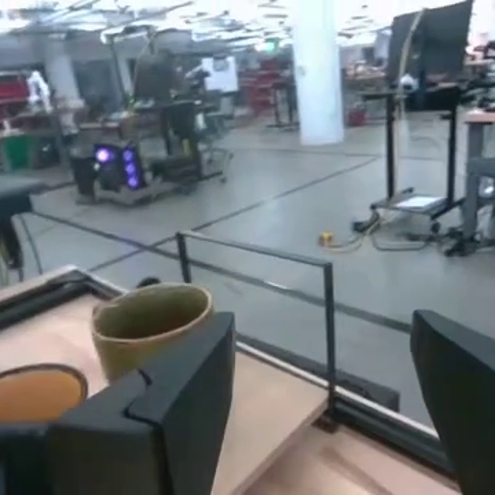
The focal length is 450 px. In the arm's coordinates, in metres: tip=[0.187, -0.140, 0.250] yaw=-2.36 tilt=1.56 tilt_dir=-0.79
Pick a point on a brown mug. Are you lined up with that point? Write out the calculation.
Brown mug: pixel (139, 322)
Spot straight below the gripper: below the picture
Offset right in the picture ≈ -0.148 m
Offset up in the picture ≈ 0.267 m
Picture right, in the arm's axes = (cos(yaw), sin(yaw)) = (cos(-2.36), sin(-2.36)) = (-0.710, -0.704)
Picture up, in the arm's axes = (-sin(yaw), cos(yaw)) = (0.704, -0.710)
Move = offset right × picture right + offset up × picture up = -0.148 × (-0.710, -0.704) + 0.267 × (0.704, -0.710) = (0.293, -0.085) m
Goal = tip + move = (0.187, -0.140) + (0.293, -0.085) = (0.480, -0.225) m
Distance to move = √(0.293² + (-0.085)²) = 0.305 m
Lined up (within 0.02 m)? 0.305 ≥ 0.02, so no
